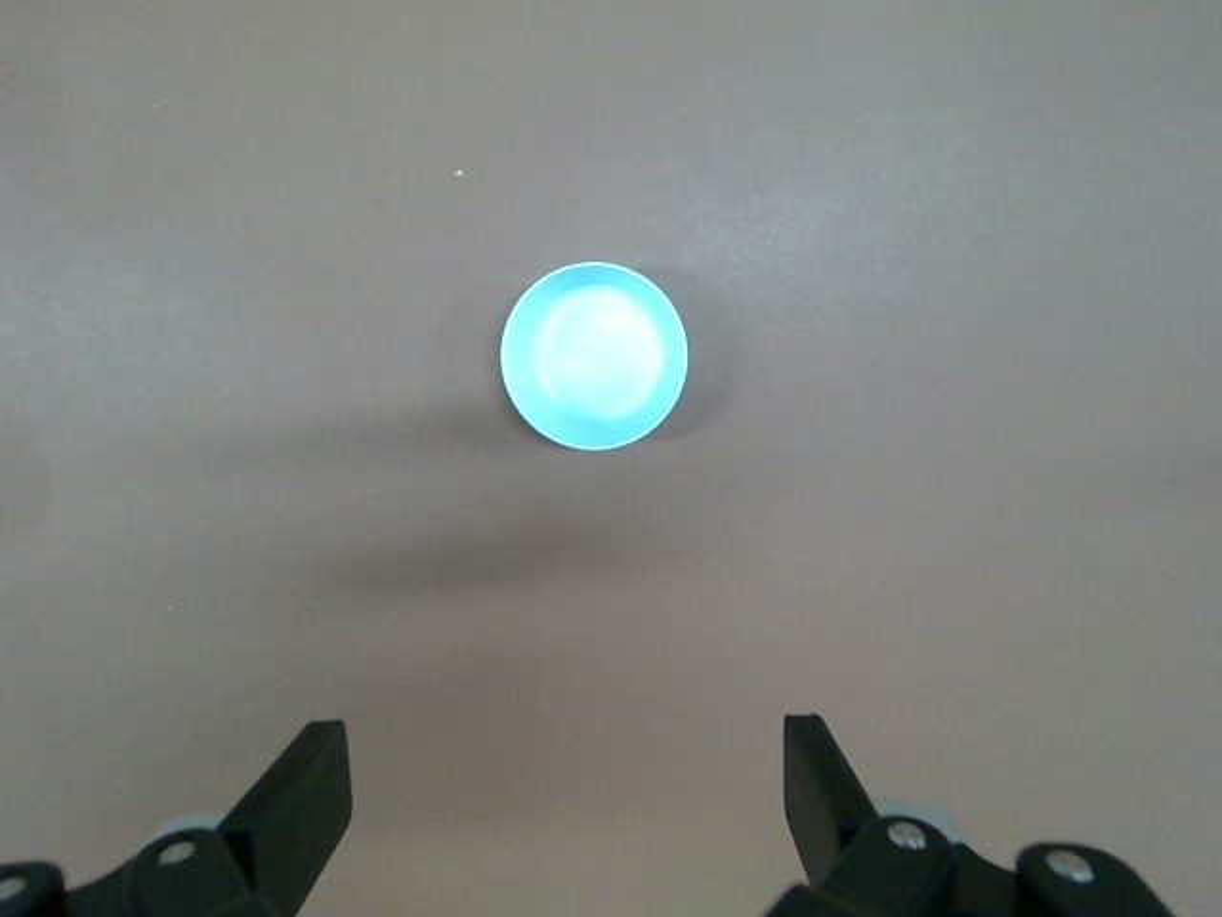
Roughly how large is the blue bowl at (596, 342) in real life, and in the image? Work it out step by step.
Physical size ≈ 12.5 cm
Edge pixels: (593, 262), (593, 449)
Size in the image = 449 - 262 = 187 px
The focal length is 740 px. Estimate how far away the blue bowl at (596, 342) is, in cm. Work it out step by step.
Distance from the camera = focal length * physical size / size in the image = 740 * 12.5 / 187 = 49.5 cm
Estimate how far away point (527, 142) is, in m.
0.491
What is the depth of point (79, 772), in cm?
59.5
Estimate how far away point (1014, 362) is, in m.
0.504
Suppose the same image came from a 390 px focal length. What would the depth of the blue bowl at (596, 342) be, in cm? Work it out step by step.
Distance from the camera = focal length * physical size / size in the image = 390 * 12.5 / 187 = 26.1 cm
